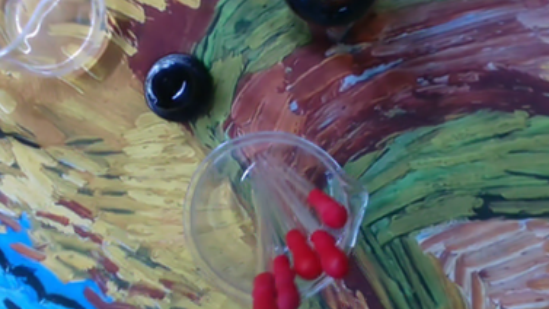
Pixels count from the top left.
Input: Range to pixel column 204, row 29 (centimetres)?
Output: about 43.1 centimetres
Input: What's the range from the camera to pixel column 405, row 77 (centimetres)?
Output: about 42.2 centimetres
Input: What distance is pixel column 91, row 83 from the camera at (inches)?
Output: about 17.3 inches
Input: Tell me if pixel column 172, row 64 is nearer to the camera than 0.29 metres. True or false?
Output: false
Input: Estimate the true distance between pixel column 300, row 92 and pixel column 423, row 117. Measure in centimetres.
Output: about 8.0 centimetres
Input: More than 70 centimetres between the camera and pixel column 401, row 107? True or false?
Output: false
